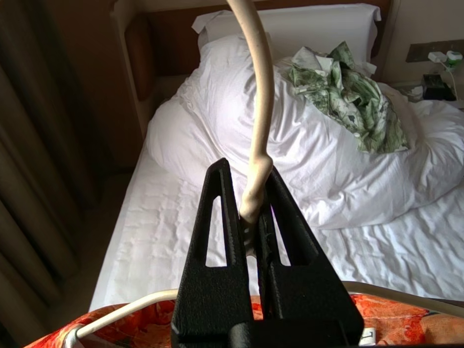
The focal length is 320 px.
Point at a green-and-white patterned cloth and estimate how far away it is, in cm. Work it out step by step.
Position in the image: (342, 92)
Opposite edges: (330, 117), (375, 82)
Span in pixels = √((375 - 330)² + (117 - 82)²) = 57 px
Real span ≈ 16.8 cm
Depth = focal length × real span / span in pixels = 320 × 16.8 / 57 = 94.3 cm
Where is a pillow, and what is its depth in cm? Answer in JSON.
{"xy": [356, 188], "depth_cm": 92.0}
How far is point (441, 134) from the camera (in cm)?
105.7
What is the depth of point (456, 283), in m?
0.788
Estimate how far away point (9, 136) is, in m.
1.571
